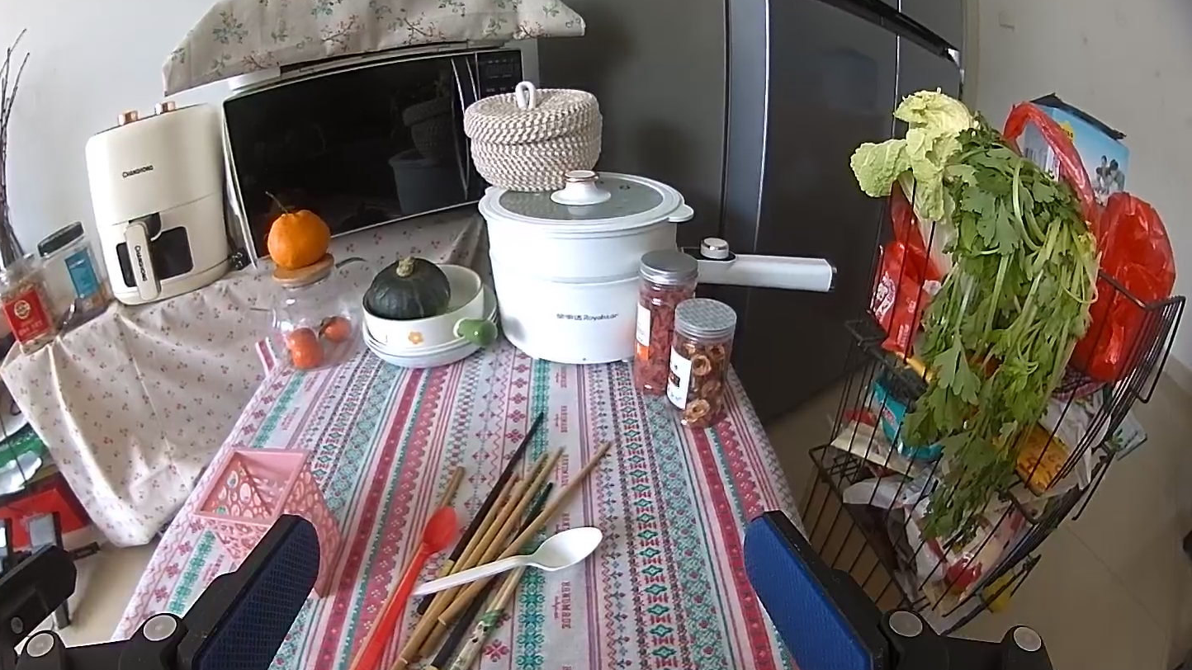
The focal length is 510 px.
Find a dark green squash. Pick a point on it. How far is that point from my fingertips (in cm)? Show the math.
Where the fingertips would meet: pixel (539, 511), depth ~ 12.9 cm
Dark green squash: pixel (409, 288), depth ~ 56.8 cm
Ahead = object depth - fingertip depth = 56.8 - 12.9 = 43.9 cm
Right of the fingertips ~ -14.5 cm
Down from the fingertips ~ -13.2 cm
Total distance = sqrt(ahead**2 + right**2 + down**2) = sqrt(43.9**2 + (-14.5)**2 + (-13.2)**2) = 48.1 cm
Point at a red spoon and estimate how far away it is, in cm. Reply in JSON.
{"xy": [442, 530], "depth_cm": 39.5}
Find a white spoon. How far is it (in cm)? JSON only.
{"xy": [565, 549], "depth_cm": 37.5}
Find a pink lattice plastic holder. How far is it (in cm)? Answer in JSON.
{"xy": [258, 485], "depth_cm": 36.9}
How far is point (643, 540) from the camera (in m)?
0.385
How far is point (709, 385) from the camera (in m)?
0.460
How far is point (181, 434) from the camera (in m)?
0.706
